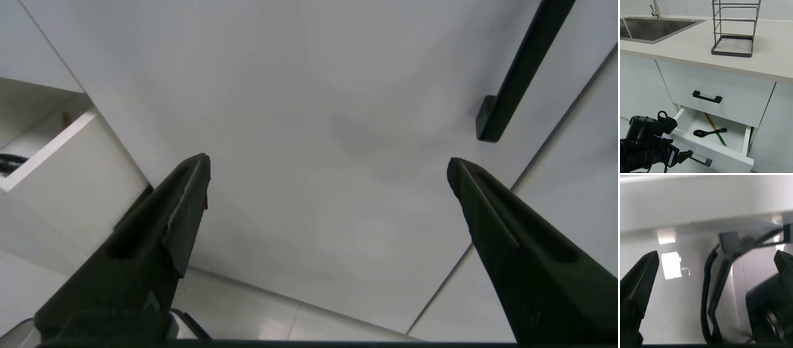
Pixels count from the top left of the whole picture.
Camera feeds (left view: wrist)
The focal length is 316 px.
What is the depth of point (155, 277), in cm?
8.1
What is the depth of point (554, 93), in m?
0.184
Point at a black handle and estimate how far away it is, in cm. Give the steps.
Position in the image: (522, 67)
Edge pixels: (511, 61), (534, 74)
Apparent size = √((534 - 511)² + (74 - 61)²) = 26 px
Physical size ≈ 1.3 cm
Distance = focal length · physical size / apparent size = 316 · 1.3 / 26 = 15.8 cm
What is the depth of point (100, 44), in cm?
27.3
